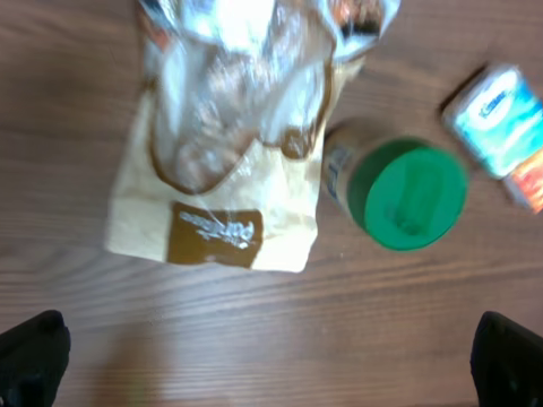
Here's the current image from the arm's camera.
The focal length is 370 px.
How far off is the surface at (105, 325) from whoever took this picture?
A) 6.4 cm
B) 30.0 cm
C) 13.9 cm

B)

Tell me if the surface at (352, 237) is nearer to the camera than 20 cm.
A) No
B) Yes

A)

Do you think the surface at (139, 383) or the surface at (482, 373) is closer to the camera?
A) the surface at (139, 383)
B) the surface at (482, 373)

B)

